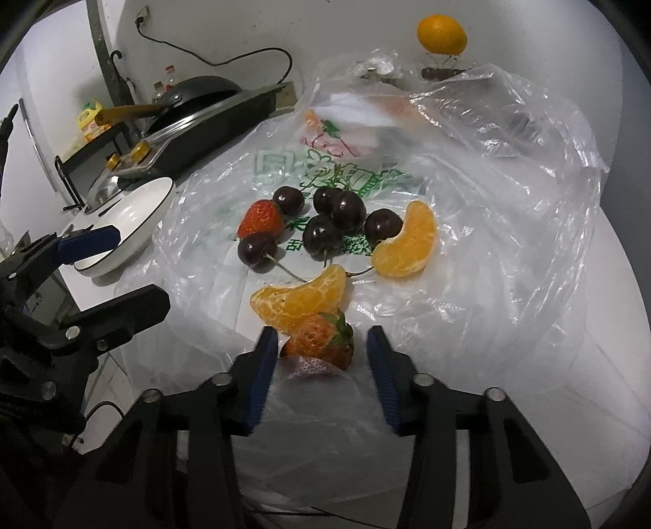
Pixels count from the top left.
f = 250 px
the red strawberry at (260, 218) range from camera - 18.1 cm.
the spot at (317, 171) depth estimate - 25.7 cm.
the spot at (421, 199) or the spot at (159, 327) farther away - The spot at (421, 199).
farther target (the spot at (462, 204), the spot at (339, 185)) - The spot at (339, 185).
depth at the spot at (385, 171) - 22.5 cm.
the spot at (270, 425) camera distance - 10.3 cm.
